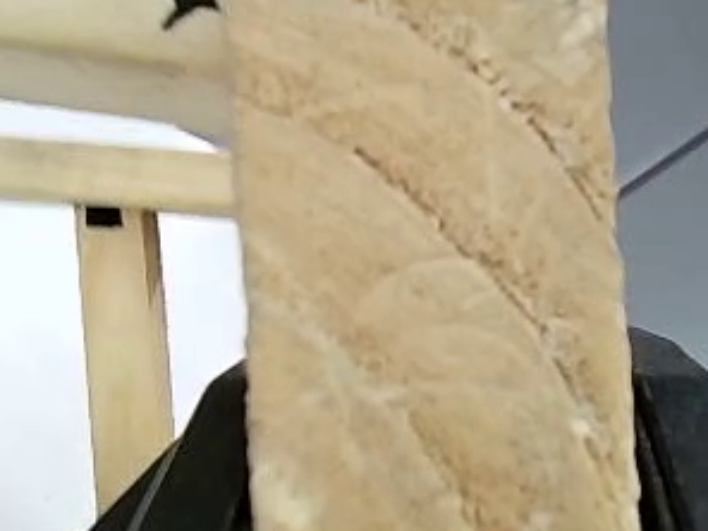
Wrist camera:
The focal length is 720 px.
Prompt: Who's closer to the camera, point (x=130, y=261) or point (x=577, y=149)?
Response: point (x=577, y=149)

Prompt: Find the depth of point (x=132, y=498). Report lengths in meters. Roughly is fine.
Response: 0.07

Prompt: Please tell me the depth of point (x=520, y=34) as seen from the camera. Report lengths in meters. Roughly is fine.
Response: 0.06

Prompt: how far away is point (x=395, y=302) from the camera in this shot
Report lengths in meters. Roughly is fine.
Response: 0.06

Prompt: What distance is point (x=259, y=84) from the camera at in meters? Roughly is fine.
Response: 0.06

Prompt: how far between point (x=192, y=46) and point (x=520, y=34)
Report lengths in meters. Roughly is fine.
Response: 0.03

Prompt: From where this photo was taken, how far away is point (x=192, y=46) in meters? Roughly is fine.
Response: 0.08

